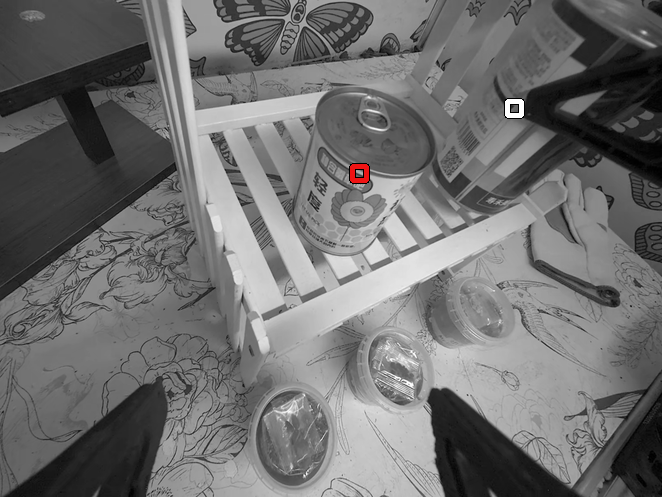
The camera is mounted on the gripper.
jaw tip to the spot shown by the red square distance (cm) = 10.6
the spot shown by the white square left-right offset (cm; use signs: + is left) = -13.8
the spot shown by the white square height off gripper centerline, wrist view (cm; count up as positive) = 8.0
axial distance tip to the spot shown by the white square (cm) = 13.1
